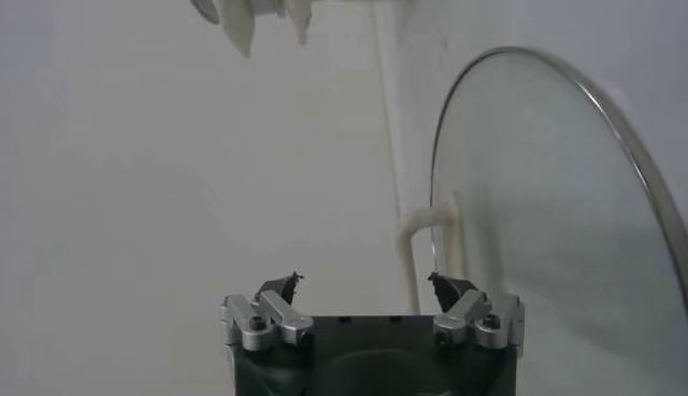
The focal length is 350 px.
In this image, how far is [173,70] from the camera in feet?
1.959

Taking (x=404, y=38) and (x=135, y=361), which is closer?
(x=404, y=38)

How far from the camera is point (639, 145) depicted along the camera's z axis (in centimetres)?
13.9

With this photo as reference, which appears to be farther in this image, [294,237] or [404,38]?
[294,237]

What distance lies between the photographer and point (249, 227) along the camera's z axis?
0.588 meters

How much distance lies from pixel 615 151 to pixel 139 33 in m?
0.696

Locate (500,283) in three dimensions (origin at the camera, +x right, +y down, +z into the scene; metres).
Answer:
(0.114, 0.062, 0.260)

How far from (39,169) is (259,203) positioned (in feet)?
1.156

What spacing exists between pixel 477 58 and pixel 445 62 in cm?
6.6

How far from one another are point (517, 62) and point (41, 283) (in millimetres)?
697

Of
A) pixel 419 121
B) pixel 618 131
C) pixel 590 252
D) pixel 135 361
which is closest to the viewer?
pixel 618 131

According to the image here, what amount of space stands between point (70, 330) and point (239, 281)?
262 mm

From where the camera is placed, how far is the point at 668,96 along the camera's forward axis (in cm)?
12.8

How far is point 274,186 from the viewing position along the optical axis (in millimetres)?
600

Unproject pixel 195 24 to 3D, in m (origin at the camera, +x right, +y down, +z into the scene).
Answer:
(-0.261, -0.302, 0.607)

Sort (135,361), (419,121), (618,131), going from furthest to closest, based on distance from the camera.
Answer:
(135,361)
(419,121)
(618,131)

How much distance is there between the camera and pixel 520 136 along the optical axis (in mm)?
215

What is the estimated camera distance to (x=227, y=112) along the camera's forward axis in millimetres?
601

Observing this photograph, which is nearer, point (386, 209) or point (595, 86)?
point (595, 86)

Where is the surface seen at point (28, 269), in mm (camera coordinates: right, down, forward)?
(-492, 108, 543)

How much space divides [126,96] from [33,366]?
1.438ft

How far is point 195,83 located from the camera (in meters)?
0.599

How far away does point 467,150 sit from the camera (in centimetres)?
29.6
